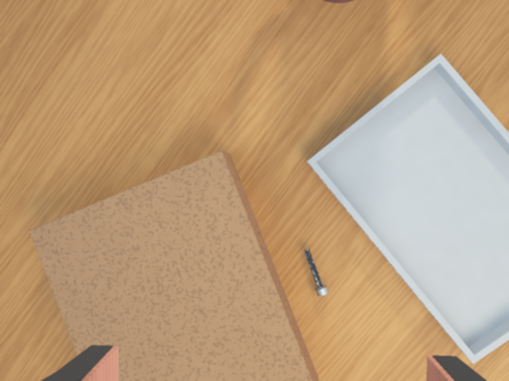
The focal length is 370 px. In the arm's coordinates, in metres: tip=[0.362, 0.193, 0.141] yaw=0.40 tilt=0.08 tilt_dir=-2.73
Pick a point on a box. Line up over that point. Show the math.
Box: at (176, 281)
Where the gripper would land: (285, 268)
Offset right in the picture ~ -0.075 m
Offset up in the picture ~ -0.004 m
Picture right, in the arm's axes = (cos(yaw), sin(yaw)) = (cos(0.40), sin(0.40)) = (0.921, 0.389)
Picture up, in the arm's axes = (-sin(yaw), cos(yaw)) = (-0.389, 0.921)
Move = offset right * picture right + offset up * picture up = -0.075 * (0.921, 0.389) + (-0.004) * (-0.389, 0.921) = (-0.068, -0.033) m
Goal = tip + move = (0.362, 0.193) + (-0.068, -0.033) = (0.294, 0.160) m
Distance to move = sqrt((-0.068)**2 + (-0.033)**2) = 0.076 m
Already lined up (within 0.02 m)? 0.076 >= 0.02, so no
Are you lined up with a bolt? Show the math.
Bolt: at (320, 287)
Where the gripper would land: (285, 268)
Offset right in the picture ~ 0.026 m
Offset up in the picture ~ -0.011 m
Picture right, in the arm's axes = (cos(yaw), sin(yaw)) = (cos(0.40), sin(0.40)) = (0.921, 0.389)
Picture up, in the arm's axes = (-sin(yaw), cos(yaw)) = (-0.389, 0.921)
Move = offset right * picture right + offset up * picture up = 0.026 * (0.921, 0.389) + (-0.011) * (-0.389, 0.921) = (0.028, 0.000) m
Goal = tip + move = (0.362, 0.193) + (0.028, 0.000) = (0.390, 0.193) m
Distance to move = sqrt(0.028**2 + 0.000**2) = 0.028 m
Lined up (within 0.02 m)? 0.028 >= 0.02, so no
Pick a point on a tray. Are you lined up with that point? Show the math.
Tray: at (433, 199)
Where the gripper would land: (285, 268)
Offset right in the picture ~ 0.104 m
Offset up in the picture ~ 0.055 m
Picture right, in the arm's axes = (cos(yaw), sin(yaw)) = (cos(0.40), sin(0.40)) = (0.921, 0.389)
Picture up, in the arm's axes = (-sin(yaw), cos(yaw)) = (-0.389, 0.921)
Move = offset right * picture right + offset up * picture up = 0.104 * (0.921, 0.389) + 0.055 * (-0.389, 0.921) = (0.074, 0.091) m
Goal = tip + move = (0.362, 0.193) + (0.074, 0.091) = (0.436, 0.284) m
Distance to move = sqrt(0.074**2 + 0.091**2) = 0.117 m
Lined up (within 0.02 m)? 0.117 >= 0.02, so no
